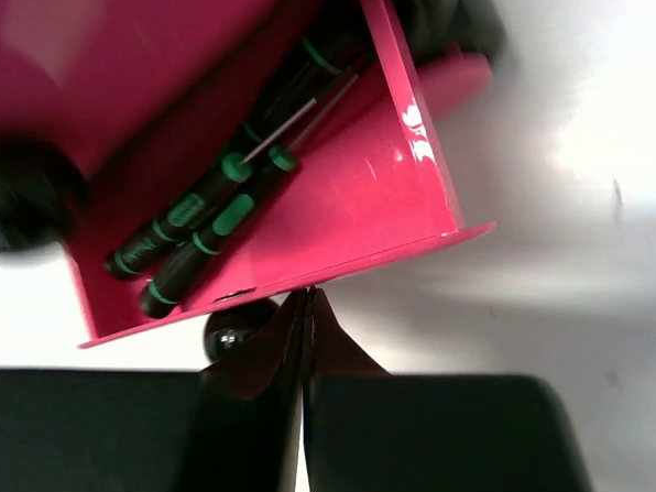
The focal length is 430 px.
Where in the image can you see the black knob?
[233, 338]

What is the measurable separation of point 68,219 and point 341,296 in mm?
153

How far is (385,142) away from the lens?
131 millimetres

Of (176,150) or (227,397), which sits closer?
(227,397)

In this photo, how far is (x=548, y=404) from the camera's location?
3.3 centimetres

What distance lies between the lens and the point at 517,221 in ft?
0.588

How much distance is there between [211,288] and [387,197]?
87mm

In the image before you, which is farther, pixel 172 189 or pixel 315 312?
pixel 172 189

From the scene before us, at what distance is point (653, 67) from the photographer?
5.87 inches

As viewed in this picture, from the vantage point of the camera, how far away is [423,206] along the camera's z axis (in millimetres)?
125

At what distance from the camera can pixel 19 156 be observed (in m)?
0.092

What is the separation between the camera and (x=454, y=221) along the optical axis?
9.3cm

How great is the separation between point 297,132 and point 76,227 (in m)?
0.071

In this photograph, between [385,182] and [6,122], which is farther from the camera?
[385,182]

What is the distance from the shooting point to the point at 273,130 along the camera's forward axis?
0.448ft

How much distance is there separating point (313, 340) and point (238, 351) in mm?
17

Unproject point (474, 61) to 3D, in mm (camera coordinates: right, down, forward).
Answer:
(46, -58, 136)

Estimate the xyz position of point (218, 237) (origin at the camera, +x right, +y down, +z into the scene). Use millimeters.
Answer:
(-40, -3, 159)
